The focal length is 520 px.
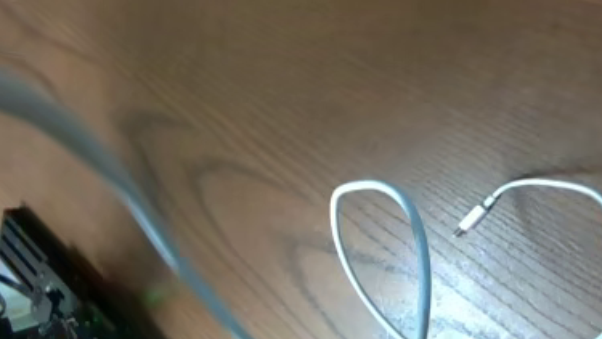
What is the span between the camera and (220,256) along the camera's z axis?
1.386ft

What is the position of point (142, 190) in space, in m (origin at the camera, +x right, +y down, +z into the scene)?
(-0.143, 0.019, 0.479)

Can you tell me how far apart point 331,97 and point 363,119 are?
0.029m

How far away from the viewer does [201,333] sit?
44.2 centimetres

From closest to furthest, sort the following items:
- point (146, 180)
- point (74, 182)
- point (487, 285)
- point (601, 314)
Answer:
1. point (601, 314)
2. point (487, 285)
3. point (146, 180)
4. point (74, 182)

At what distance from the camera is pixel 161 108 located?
456mm

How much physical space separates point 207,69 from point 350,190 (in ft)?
0.523

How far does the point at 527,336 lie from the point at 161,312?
12.55 inches

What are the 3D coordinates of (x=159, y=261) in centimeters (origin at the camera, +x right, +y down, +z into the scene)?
(-12.5, 8.2, 46.9)

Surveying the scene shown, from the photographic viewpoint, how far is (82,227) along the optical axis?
21.27 inches

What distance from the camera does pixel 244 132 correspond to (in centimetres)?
40.0

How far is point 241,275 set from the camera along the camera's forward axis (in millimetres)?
410

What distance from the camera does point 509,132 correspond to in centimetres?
28.2

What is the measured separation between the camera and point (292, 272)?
380 mm

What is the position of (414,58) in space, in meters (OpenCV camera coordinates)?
(0.069, -0.067, 0.314)

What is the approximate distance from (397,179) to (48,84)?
1.353ft

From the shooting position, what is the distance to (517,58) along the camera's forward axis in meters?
0.279

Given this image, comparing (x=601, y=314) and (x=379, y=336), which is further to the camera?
(x=379, y=336)

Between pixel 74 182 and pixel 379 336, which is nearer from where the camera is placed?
pixel 379 336

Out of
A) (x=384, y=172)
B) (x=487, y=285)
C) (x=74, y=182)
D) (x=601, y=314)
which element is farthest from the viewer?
(x=74, y=182)

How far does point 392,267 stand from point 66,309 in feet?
1.134

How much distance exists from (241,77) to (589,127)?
243 mm

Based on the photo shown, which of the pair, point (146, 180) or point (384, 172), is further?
point (146, 180)
